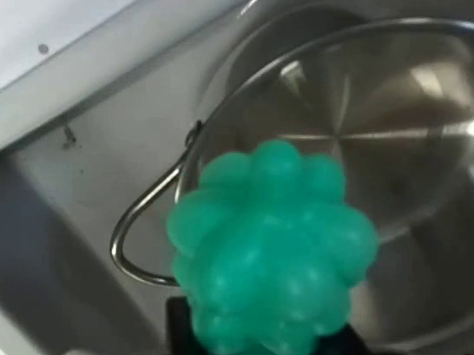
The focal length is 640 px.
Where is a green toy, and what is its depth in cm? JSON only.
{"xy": [274, 243], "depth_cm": 13.1}
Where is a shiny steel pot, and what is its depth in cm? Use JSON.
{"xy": [448, 120], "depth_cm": 22.1}
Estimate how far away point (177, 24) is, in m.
0.174
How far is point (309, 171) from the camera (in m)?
0.139
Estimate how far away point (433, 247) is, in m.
0.245
